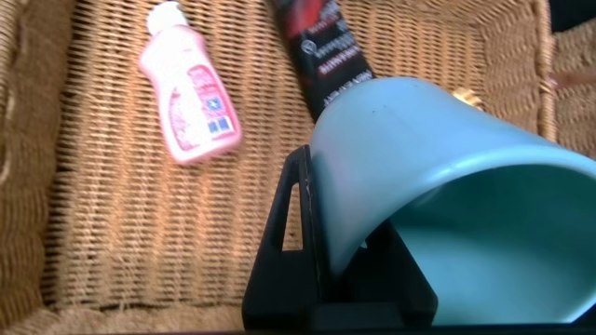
**Question:** What distance is the black tube @ (321, 42) from the camera at in centimetres? Leave out the unit.
**Answer:** 23.9

**Question:** Determine whether point (236, 242) is positioned farther from the camera than point (507, 99). Yes or no?
**Answer:** no

**Question:** When you look at this picture and think about how far things are from the camera, which would you say is nearer, point (138, 40) or point (26, 304)?
**Answer:** point (26, 304)

**Question:** Along the viewing direction, how far away is point (566, 127) in centimetres? Leave out the unit.
**Answer:** 33.6

**Question:** Point (449, 37) vs the pink bottle @ (188, 82): how much deeper into the scene is the first in centimetres? Leave out the unit.
**Answer:** 10.7

